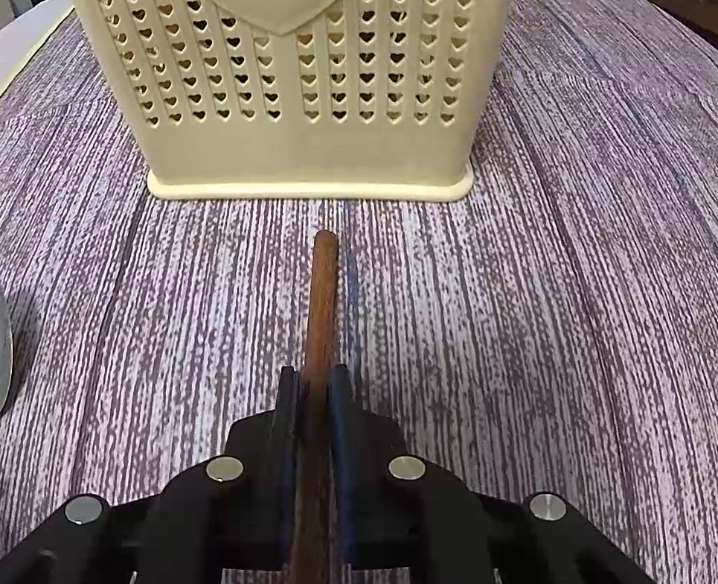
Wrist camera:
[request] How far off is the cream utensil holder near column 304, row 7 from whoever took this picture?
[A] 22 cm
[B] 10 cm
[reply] [B] 10 cm
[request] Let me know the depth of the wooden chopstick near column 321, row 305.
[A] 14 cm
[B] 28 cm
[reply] [A] 14 cm
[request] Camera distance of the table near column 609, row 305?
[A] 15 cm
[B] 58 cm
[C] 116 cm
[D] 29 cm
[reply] [A] 15 cm
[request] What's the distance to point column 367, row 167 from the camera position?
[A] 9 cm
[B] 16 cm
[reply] [B] 16 cm
